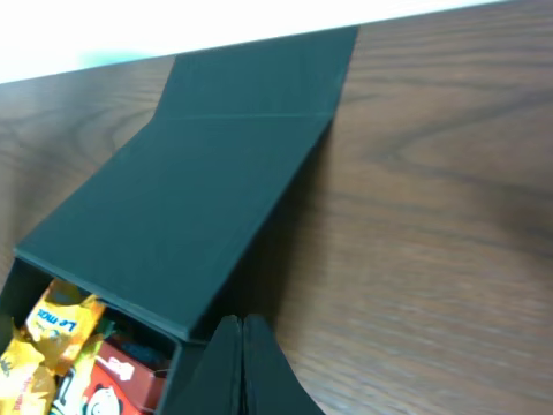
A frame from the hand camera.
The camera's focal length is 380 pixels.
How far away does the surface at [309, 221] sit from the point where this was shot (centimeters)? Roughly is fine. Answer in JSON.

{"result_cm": 26}

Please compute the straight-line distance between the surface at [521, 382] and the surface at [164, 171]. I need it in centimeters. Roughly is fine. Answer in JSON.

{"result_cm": 25}

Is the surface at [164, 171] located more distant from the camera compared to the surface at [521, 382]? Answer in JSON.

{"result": true}

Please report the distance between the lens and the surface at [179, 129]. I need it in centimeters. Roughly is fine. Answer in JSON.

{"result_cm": 34}

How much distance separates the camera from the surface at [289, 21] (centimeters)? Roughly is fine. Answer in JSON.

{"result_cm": 32}

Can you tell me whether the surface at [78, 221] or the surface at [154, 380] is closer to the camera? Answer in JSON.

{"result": "surface at [154, 380]"}

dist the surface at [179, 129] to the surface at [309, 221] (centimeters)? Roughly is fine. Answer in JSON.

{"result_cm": 16}

